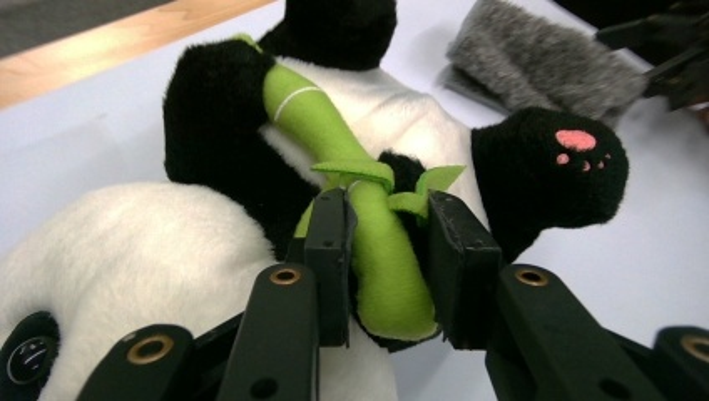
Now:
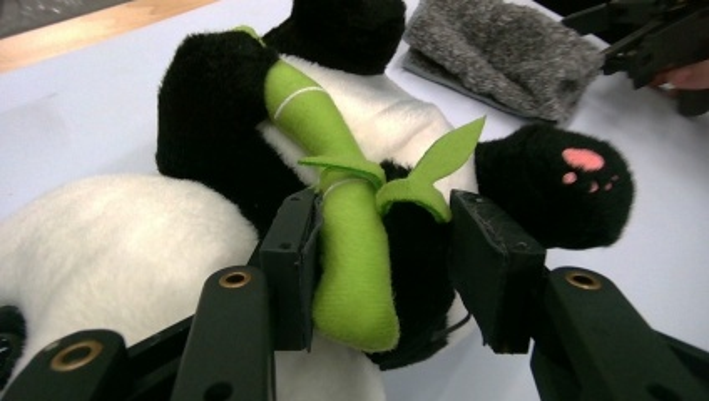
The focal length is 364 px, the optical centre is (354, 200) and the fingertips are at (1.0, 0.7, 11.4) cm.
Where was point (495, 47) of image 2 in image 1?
[538, 68]
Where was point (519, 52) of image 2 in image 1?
[561, 74]
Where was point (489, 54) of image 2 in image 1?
[530, 74]
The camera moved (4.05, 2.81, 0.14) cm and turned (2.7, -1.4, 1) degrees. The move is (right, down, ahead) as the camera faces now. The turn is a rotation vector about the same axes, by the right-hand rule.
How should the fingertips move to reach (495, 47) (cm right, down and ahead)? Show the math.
Same point in image 1: (538, 68)
Lens distortion: small
Corrected for the turn = (538, 68) rotated by (-2.7, 1.4, -1) degrees = (544, 82)
Parallax in x = 544 - 495 = 49 px
Pixels from centre = 544 - 354 = 190 px
Depth = (focal length * move right - pixels from centre * move ahead) / parallax = (364 * 4.05 - 190 * 0.14) / 49 = (1474.2 - 26.6) / 49 = 1447.6 / 49 = 29.5 cm
Right of the camera: about 11.5 cm
Down from the camera: about -12.5 cm
From the fingertips = (right, down, depth) - fingertips = (11.5, -12.5, 29.5) - (1.0, 0.7, 11.4) = (10.5, -13.2, 18.1) cm
Is that point where the fingertips would close? no
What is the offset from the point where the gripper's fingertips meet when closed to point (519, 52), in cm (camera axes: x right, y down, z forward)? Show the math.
Same point in image 1: (561, 74)
Lens distortion: small
Corrected for the turn = (561, 74) rotated by (-2.7, 1.4, -1) degrees = (568, 88)
Parallax in x = 568 - 519 = 49 px
Pixels from centre = 568 - 354 = 214 px
Depth = (focal length * move right - pixels from centre * move ahead) / parallax = (364 * 4.05 - 214 * 0.14) / 49 = (1474.2 - 29.96) / 49 = 1444.24 / 49 = 29.5 cm
Right of the camera: about 13.4 cm
Down from the camera: about -12.1 cm
From the fingertips = (right, down, depth) - fingertips = (13.4, -12.1, 29.5) - (1.0, 0.7, 11.4) = (12.4, -12.8, 18.1) cm
Is that point where the fingertips would close? no
